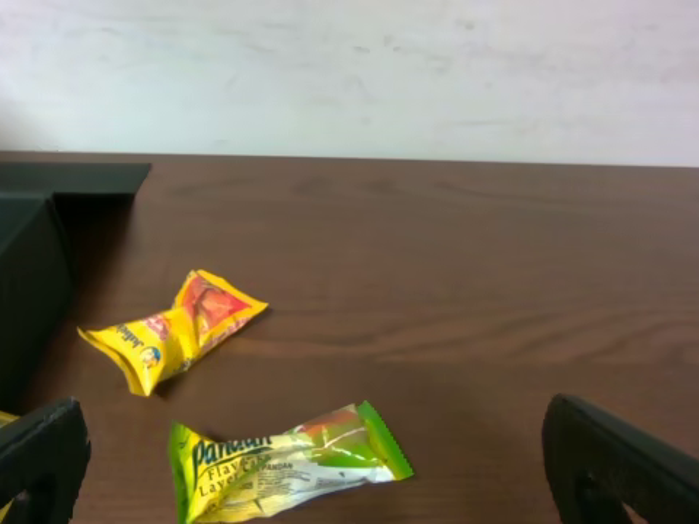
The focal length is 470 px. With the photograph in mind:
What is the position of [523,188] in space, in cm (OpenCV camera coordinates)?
(20.2, -8.6, 57.0)

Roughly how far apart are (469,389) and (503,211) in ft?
0.850

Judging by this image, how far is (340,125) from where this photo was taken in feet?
1.962

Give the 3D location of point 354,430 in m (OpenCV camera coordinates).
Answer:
(0.002, 0.092, 0.259)

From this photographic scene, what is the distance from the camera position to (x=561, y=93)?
1.954 ft

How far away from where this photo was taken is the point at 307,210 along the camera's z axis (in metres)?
0.492

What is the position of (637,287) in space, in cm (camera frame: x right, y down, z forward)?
(24.4, 2.2, 42.4)

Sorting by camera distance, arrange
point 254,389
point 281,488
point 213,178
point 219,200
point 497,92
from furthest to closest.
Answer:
point 497,92 → point 213,178 → point 219,200 → point 254,389 → point 281,488

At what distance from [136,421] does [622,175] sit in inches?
24.40

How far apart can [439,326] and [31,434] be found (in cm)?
31.3

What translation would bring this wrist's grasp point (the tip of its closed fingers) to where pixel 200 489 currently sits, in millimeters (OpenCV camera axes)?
(-59, 69, 115)

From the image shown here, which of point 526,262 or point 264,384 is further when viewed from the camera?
point 526,262

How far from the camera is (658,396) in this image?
1.069ft

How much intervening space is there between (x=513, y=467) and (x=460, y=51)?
46.1 centimetres

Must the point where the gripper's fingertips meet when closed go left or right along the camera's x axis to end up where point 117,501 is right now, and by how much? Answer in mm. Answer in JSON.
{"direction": "left", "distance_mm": 111}

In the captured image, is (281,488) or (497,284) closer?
(281,488)

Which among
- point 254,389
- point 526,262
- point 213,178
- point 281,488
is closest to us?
point 281,488

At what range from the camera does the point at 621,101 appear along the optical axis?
1.988 feet

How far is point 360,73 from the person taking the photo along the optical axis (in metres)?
0.564

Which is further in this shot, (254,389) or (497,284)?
(497,284)

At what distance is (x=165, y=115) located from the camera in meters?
0.574

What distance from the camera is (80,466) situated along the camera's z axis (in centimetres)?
9.0

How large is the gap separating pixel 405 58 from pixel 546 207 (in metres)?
0.234

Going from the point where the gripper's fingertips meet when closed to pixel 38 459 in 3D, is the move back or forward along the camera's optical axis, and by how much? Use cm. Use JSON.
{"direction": "back", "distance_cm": 1.8}

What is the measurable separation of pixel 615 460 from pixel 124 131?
634 millimetres

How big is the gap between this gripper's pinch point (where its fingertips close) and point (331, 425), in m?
0.176

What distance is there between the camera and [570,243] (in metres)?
0.475
